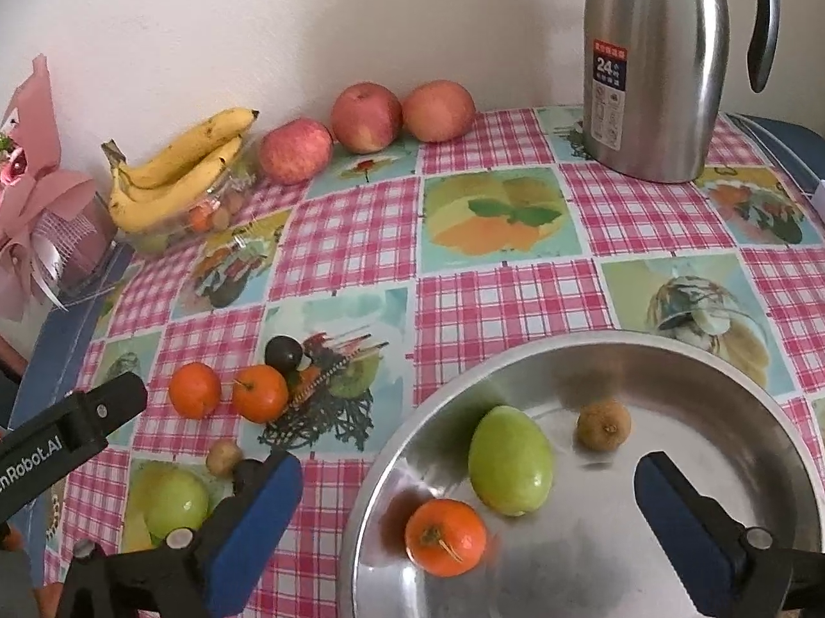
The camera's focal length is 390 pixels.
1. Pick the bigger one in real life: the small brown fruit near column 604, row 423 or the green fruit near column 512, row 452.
the green fruit
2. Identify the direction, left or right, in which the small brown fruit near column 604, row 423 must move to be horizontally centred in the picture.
left
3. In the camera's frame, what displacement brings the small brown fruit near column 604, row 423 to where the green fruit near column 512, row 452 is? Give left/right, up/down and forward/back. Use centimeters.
left by 4.6 centimeters / down by 0.9 centimeters / back by 1.1 centimeters
